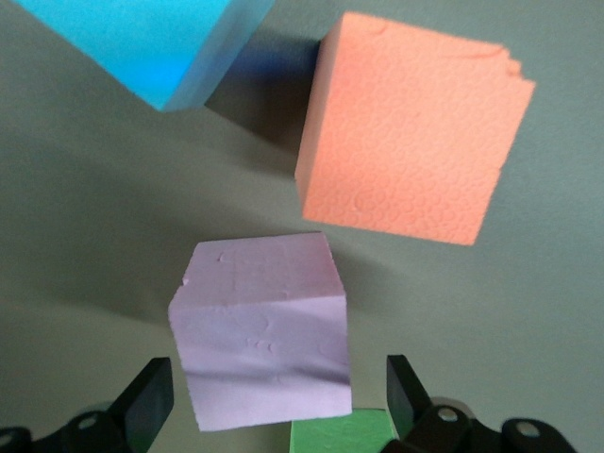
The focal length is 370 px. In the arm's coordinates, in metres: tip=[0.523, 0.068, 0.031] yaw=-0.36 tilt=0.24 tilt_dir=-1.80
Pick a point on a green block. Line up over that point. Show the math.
Green block: pixel (363, 431)
Spot straight below the gripper: (280, 360)
Gap right in the picture ≈ 0.047 m
Gap up in the picture ≈ -0.073 m
Picture right, in the arm's axes = (cos(yaw), sin(yaw)) = (cos(-0.36), sin(-0.36)) = (0.936, -0.352)
Picture up, in the arm's axes = (-sin(yaw), cos(yaw)) = (0.352, 0.936)
Move = gap right × picture right + gap up × picture up = 0.047 × (0.936, -0.352) + (-0.073) × (0.352, 0.936) = (0.018, -0.085) m
Goal = tip + move = (0.523, 0.068) + (0.018, -0.085) = (0.541, -0.017) m
Distance to move = √(0.018² + (-0.085)²) = 0.087 m
Lined up already (within 0.02 m)? 0.087 ≥ 0.02, so no
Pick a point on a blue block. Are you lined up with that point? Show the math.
Blue block: pixel (171, 49)
Spot straight below the gripper: (280, 360)
Gap right in the picture ≈ -0.025 m
Gap up in the picture ≈ 0.124 m
Picture right, in the arm's axes = (cos(yaw), sin(yaw)) = (cos(-0.36), sin(-0.36)) = (0.936, -0.352)
Picture up, in the arm's axes = (-sin(yaw), cos(yaw)) = (0.352, 0.936)
Move = gap right × picture right + gap up × picture up = -0.025 × (0.936, -0.352) + 0.124 × (0.352, 0.936) = (0.020, 0.125) m
Goal = tip + move = (0.523, 0.068) + (0.020, 0.125) = (0.543, 0.193) m
Distance to move = √(0.020² + 0.125²) = 0.127 m
Lined up (within 0.02 m)? 0.127 ≥ 0.02, so no
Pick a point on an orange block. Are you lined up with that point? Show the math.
Orange block: pixel (416, 109)
Spot straight below the gripper: (280, 360)
Gap right in the picture ≈ 0.043 m
Gap up in the picture ≈ 0.108 m
Picture right, in the arm's axes = (cos(yaw), sin(yaw)) = (cos(-0.36), sin(-0.36)) = (0.936, -0.352)
Picture up, in the arm's axes = (-sin(yaw), cos(yaw)) = (0.352, 0.936)
Move = gap right × picture right + gap up × picture up = 0.043 × (0.936, -0.352) + 0.108 × (0.352, 0.936) = (0.078, 0.086) m
Goal = tip + move = (0.523, 0.068) + (0.078, 0.086) = (0.601, 0.154) m
Distance to move = √(0.078² + 0.086²) = 0.116 m
Lined up (within 0.02 m)? 0.116 ≥ 0.02, so no
